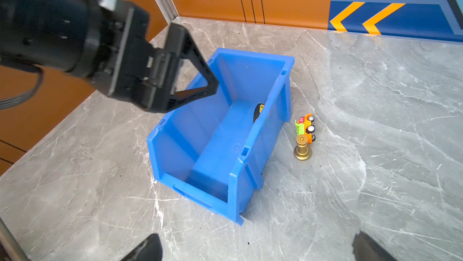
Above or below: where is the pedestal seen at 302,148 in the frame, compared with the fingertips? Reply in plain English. The pedestal seen at 302,148 appears above the fingertips in the frame.
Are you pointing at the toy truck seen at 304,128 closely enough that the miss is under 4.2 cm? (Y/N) N
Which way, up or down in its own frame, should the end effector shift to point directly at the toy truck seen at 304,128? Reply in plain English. In the gripper's frame, the vertical direction toward the toy truck seen at 304,128 is down.
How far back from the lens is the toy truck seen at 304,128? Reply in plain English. In camera coordinates, the toy truck seen at 304,128 has a depth of 33.8 cm.
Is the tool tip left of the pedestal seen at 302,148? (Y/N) Y
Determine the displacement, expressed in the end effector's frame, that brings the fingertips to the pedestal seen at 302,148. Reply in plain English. The TCP reaches the pedestal seen at 302,148 after a tool-frame translation of 7.7 cm right, 8.0 cm down and 21.2 cm forward.
